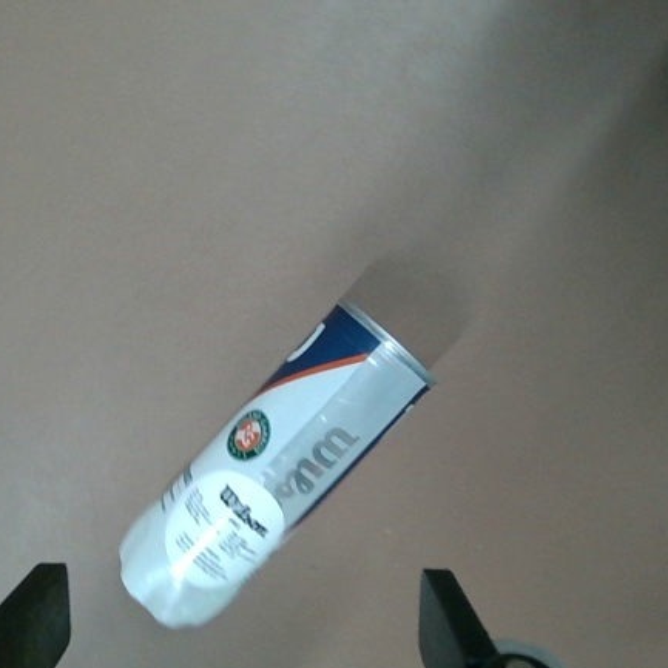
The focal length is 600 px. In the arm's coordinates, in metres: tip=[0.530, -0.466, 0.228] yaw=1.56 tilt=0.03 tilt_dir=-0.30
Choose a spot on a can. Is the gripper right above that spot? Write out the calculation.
Can: pixel (270, 488)
Spot straight below the gripper: (266, 457)
Gap right in the image ≈ 0.002 m
Gap up in the image ≈ -0.016 m
Image right, in the arm's axes = (cos(yaw), sin(yaw)) = (cos(1.56), sin(1.56)) = (0.011, 1.000)
Image up, in the arm's axes = (-sin(yaw), cos(yaw)) = (-1.000, 0.011)
Move = gap right * image right + gap up * image up = 0.002 * (0.011, 1.000) + (-0.016) * (-1.000, 0.011) = (0.016, 0.002) m
Target = tip + move = (0.530, -0.466) + (0.016, 0.002) = (0.546, -0.464) m
Length of the move = sqrt(0.016^2 + 0.002^2) = 0.016 m
Lined up (within 0.02 m)? 0.016 < 0.02, so yes
